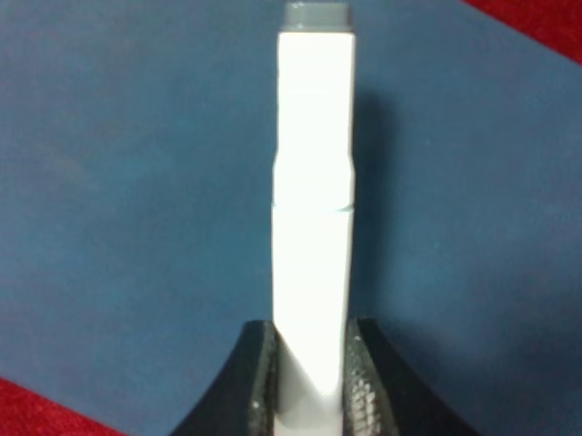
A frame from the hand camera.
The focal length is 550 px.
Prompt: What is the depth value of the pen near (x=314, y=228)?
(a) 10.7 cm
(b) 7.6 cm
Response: (a) 10.7 cm

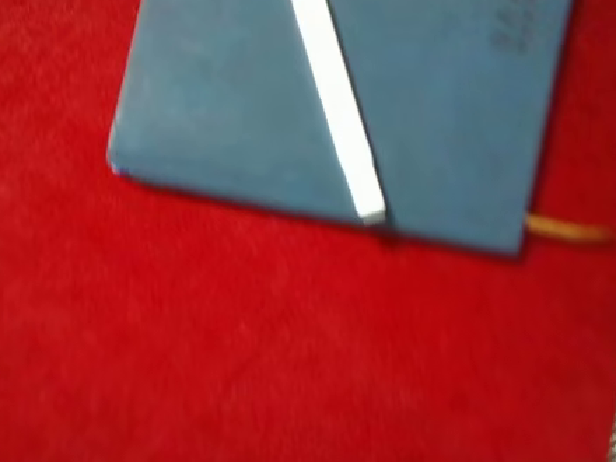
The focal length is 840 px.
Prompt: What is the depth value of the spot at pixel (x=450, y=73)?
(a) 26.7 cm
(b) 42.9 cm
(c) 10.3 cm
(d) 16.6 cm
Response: (b) 42.9 cm

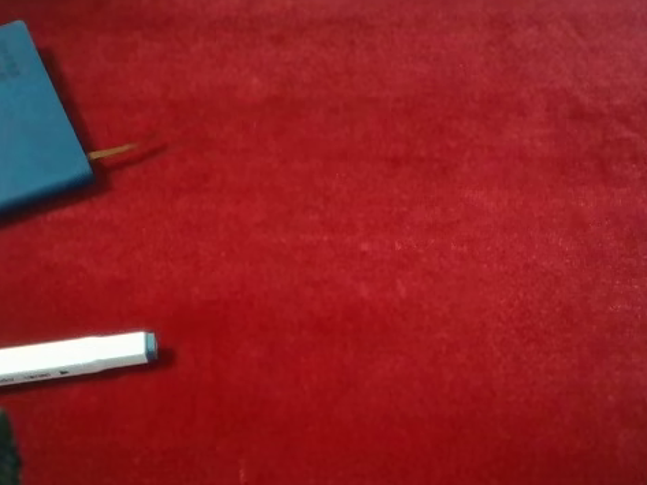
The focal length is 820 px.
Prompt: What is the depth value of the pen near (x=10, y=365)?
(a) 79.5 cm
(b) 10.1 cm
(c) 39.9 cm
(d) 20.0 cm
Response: (c) 39.9 cm

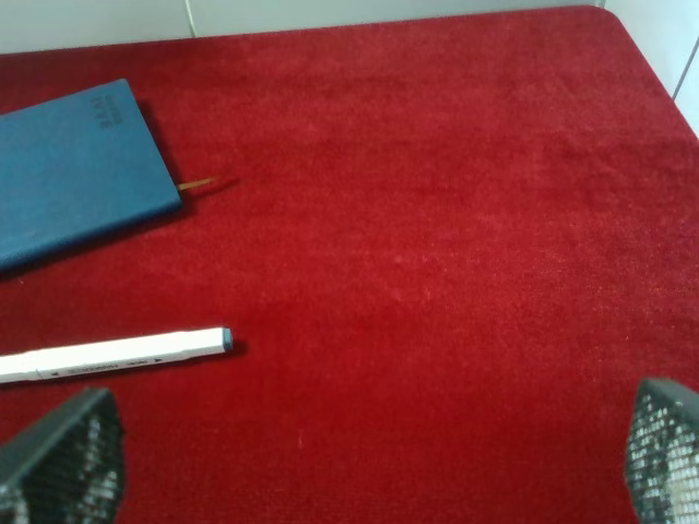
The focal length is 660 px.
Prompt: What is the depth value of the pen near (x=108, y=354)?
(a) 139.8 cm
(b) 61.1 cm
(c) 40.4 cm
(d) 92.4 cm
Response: (c) 40.4 cm

